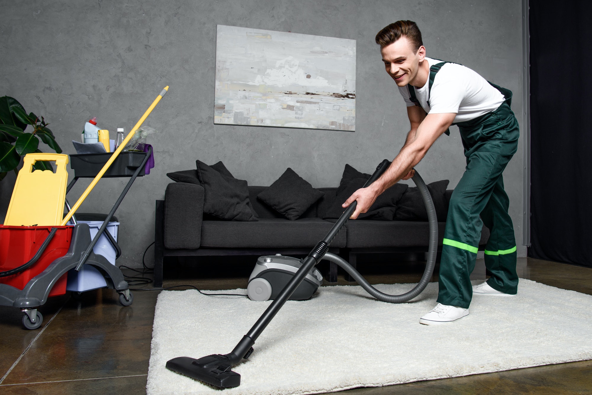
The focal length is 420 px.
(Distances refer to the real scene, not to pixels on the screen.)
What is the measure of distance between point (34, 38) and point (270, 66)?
1787mm

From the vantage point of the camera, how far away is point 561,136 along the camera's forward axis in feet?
12.5

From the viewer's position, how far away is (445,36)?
405cm

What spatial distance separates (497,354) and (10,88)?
3.52m

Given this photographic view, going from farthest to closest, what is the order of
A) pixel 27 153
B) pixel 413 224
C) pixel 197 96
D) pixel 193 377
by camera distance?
pixel 197 96 → pixel 413 224 → pixel 27 153 → pixel 193 377

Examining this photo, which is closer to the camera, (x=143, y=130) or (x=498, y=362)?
(x=498, y=362)

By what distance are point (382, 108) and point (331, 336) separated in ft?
9.21

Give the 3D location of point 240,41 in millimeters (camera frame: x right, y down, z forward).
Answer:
(-464, -1299, 3508)

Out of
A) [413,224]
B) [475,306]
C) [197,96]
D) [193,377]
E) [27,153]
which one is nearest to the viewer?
[193,377]

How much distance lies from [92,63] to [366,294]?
269 centimetres

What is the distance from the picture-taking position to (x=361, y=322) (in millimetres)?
1615

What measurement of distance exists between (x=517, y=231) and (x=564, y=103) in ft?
4.10

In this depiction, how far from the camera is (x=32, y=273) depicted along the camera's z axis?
1.66m

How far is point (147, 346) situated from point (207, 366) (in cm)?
43

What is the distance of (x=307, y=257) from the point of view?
1343 mm

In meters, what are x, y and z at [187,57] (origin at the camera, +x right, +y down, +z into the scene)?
(-0.88, -1.14, 3.42)

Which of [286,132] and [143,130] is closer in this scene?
[143,130]

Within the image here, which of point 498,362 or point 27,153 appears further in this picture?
point 27,153

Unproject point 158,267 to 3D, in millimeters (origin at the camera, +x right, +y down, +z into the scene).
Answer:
(-786, 399, 2408)

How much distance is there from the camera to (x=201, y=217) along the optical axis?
2453 mm

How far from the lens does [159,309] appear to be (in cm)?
179

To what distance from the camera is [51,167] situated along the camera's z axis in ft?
8.40

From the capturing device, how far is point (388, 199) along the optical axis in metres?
3.12
